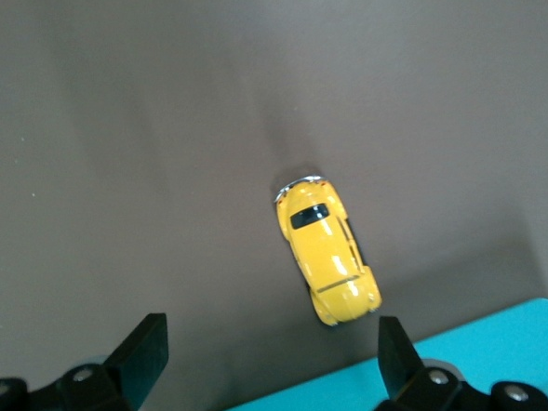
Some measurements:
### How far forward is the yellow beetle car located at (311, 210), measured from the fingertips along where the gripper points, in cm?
8.2 cm

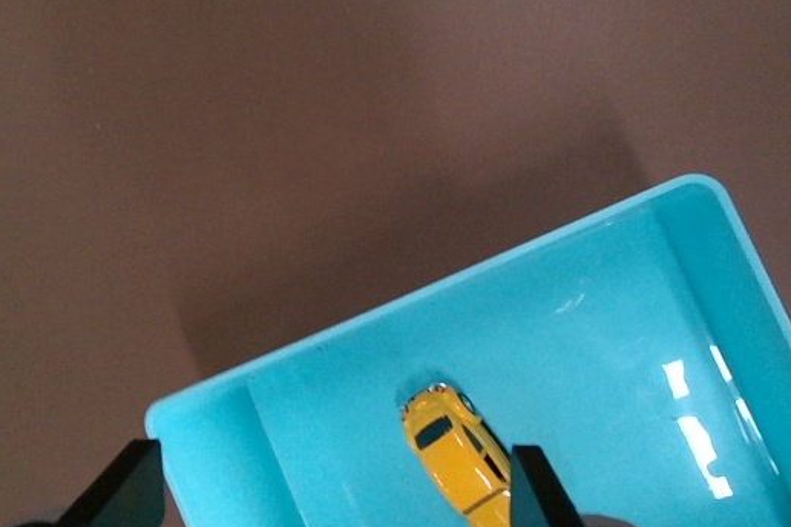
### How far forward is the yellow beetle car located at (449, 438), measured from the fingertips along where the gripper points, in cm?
18.1 cm

